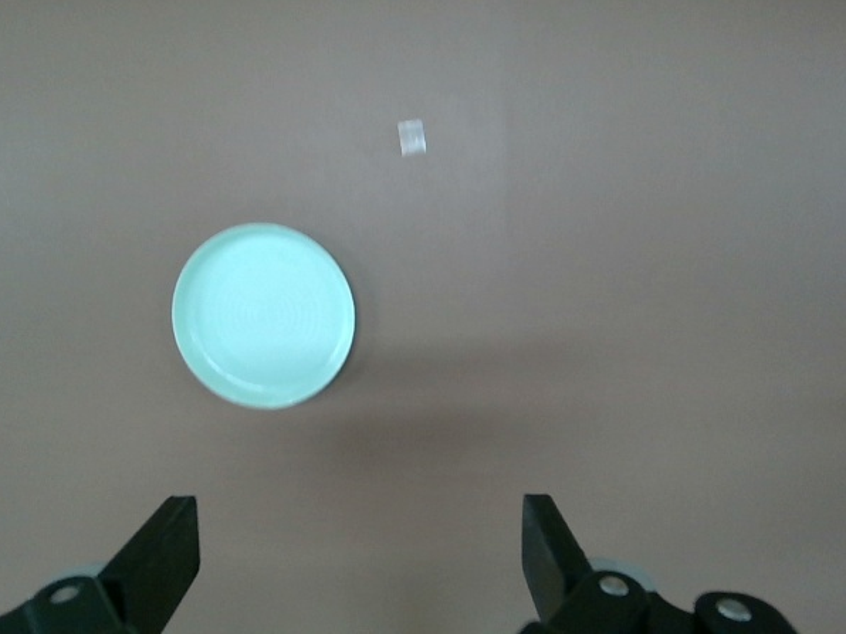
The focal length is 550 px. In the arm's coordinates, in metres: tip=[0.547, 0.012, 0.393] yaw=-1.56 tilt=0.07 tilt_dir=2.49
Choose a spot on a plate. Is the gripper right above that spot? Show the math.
Plate: pixel (264, 301)
Going straight down, the gripper lands at: (402, 304)
Error right in the picture: about -0.141 m
Error up in the picture: about 0.007 m
Picture right, in the arm's axes = (cos(yaw), sin(yaw)) = (cos(-1.56), sin(-1.56)) = (0.011, -1.000)
Picture up, in the arm's axes = (-sin(yaw), cos(yaw)) = (1.000, 0.011)
Move = error right * picture right + error up * picture up = -0.141 * (0.011, -1.000) + 0.007 * (1.000, 0.011) = (0.005, 0.141) m
New position = tip + move = (0.547, 0.012) + (0.005, 0.141) = (0.552, 0.153) m
Distance to move = sqrt(0.005^2 + 0.141^2) = 0.141 m
Lined up (within 0.02 m)? 0.141 >= 0.02, so no
